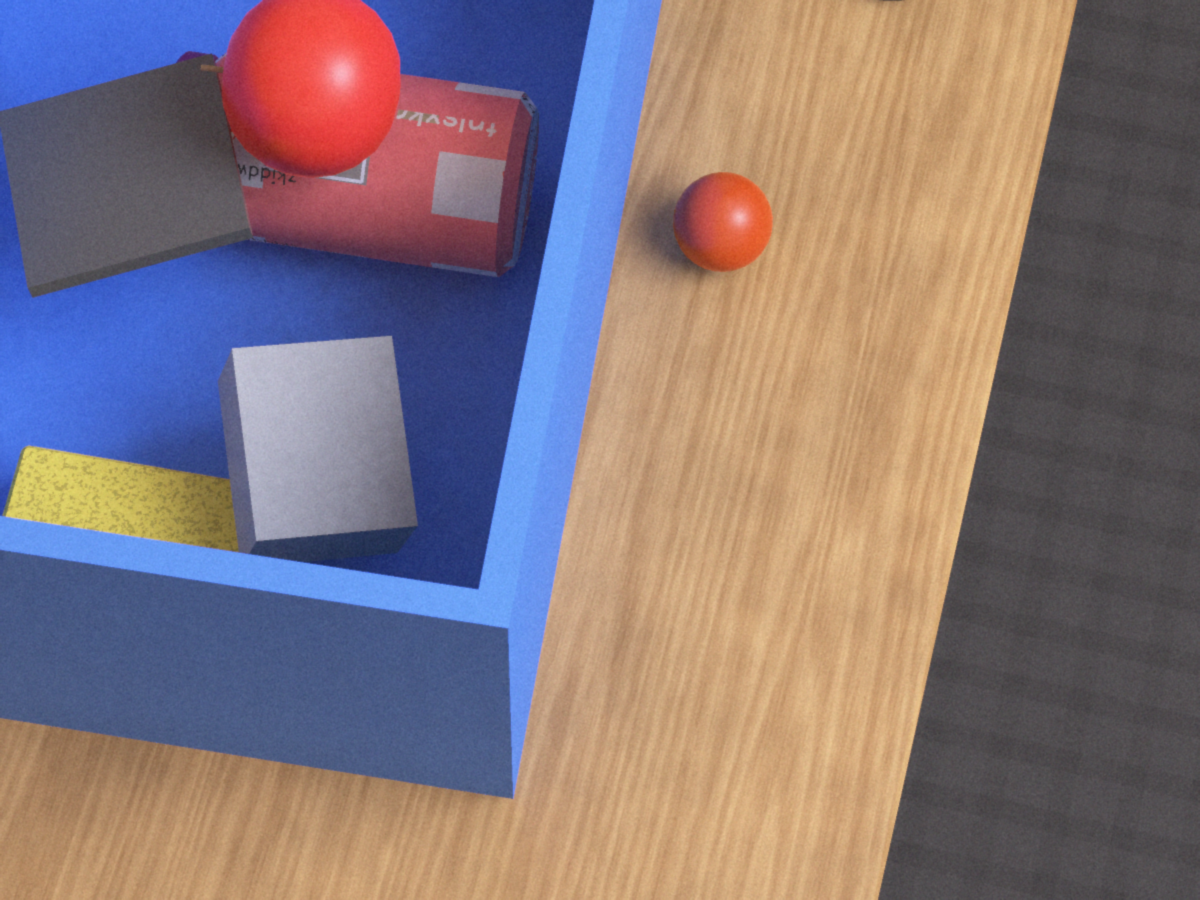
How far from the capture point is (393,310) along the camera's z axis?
58.54 inches

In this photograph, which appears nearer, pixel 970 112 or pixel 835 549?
pixel 835 549

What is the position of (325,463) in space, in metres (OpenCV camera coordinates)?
(-0.108, 0.005, 1.361)

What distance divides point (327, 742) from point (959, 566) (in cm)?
110.7

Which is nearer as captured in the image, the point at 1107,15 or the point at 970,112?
the point at 970,112

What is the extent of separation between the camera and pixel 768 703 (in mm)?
1410

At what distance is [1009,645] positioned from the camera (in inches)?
94.05

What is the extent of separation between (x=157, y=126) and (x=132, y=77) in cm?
2.9

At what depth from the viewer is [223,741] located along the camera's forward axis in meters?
1.386

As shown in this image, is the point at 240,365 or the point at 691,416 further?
the point at 691,416

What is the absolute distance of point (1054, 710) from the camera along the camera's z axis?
7.768 ft

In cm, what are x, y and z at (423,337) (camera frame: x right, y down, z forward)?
(-7.5, -4.8, 148.1)

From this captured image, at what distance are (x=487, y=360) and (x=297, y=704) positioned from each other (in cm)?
20.7

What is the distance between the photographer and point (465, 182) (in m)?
1.431

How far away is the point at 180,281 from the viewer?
4.895 ft

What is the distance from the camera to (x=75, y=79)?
153.7 cm

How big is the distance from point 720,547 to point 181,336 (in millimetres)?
248
